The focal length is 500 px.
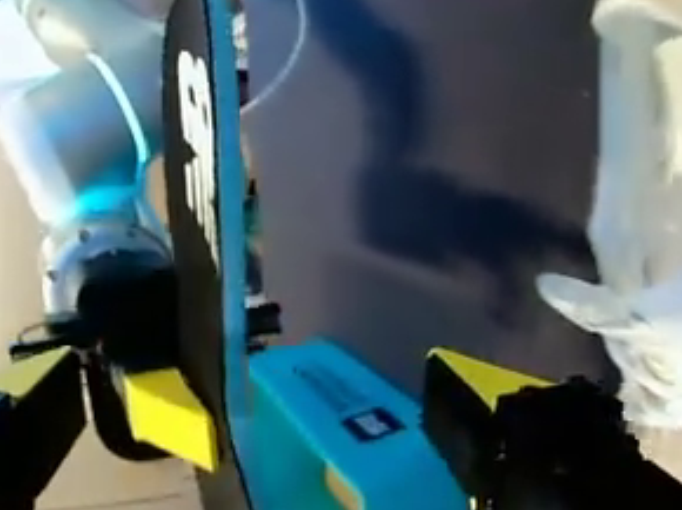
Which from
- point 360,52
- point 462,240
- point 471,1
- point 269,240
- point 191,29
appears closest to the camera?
point 191,29

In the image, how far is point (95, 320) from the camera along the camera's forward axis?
0.21 m

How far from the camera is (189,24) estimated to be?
112 mm

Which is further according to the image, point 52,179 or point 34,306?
point 34,306

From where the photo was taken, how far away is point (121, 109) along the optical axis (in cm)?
32.9

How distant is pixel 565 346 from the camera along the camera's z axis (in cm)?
37.2

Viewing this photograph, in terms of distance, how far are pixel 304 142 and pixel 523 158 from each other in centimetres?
43.9

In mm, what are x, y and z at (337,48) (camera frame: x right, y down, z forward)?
(1, -270, 615)

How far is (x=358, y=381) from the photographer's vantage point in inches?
25.04

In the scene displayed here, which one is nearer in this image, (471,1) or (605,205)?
(605,205)

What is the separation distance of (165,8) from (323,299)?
5.345 feet

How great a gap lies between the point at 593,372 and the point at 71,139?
1.414 feet

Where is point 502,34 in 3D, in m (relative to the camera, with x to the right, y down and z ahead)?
(0.141, -0.176, 0.372)

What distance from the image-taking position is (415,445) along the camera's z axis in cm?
48.7

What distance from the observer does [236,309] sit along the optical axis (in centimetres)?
10.7

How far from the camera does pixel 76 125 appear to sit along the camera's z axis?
1.024 feet

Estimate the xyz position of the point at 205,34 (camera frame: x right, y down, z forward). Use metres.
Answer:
(-0.029, -0.049, 0.100)

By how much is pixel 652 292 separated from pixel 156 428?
17.2 cm

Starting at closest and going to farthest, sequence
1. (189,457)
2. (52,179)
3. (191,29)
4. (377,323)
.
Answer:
1. (191,29)
2. (189,457)
3. (52,179)
4. (377,323)

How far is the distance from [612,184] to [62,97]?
35.8 cm

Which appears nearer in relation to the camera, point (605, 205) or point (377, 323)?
point (605, 205)

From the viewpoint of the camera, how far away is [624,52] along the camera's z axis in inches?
7.78

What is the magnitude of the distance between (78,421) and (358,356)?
609mm
